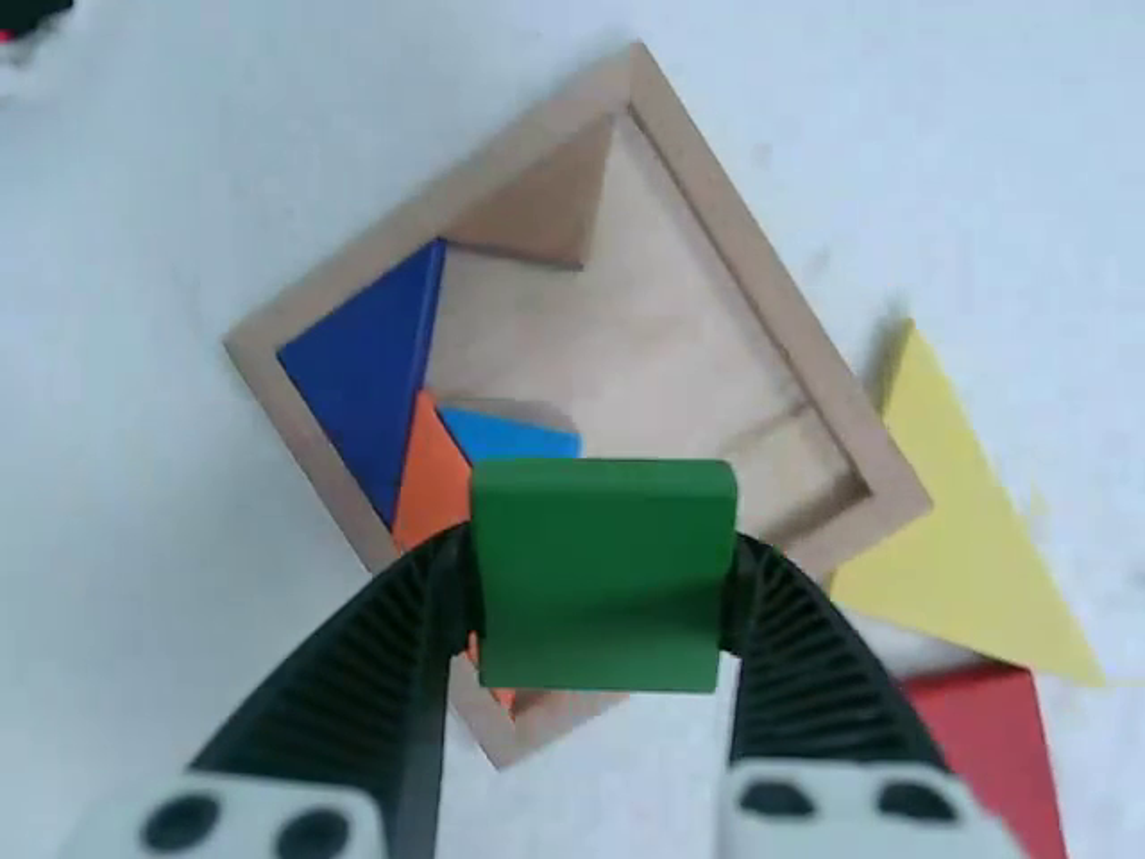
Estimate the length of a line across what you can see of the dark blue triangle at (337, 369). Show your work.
Physical size ≈ 3.5 cm
Endpoints: (279, 358), (422, 387)
Apparent size = √((422 - 279)² + (387 - 358)²) = 146 px
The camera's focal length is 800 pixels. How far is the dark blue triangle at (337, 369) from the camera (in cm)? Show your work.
Depth = focal length · physical size / apparent size = 800 · 3.5 / 146 = 19.2 cm
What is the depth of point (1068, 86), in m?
0.182
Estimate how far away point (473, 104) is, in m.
0.187
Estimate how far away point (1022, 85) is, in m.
0.182
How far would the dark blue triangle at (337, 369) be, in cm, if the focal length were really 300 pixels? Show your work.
Depth = focal length · physical size / apparent size = 300 · 3.5 / 146 = 7.2 cm
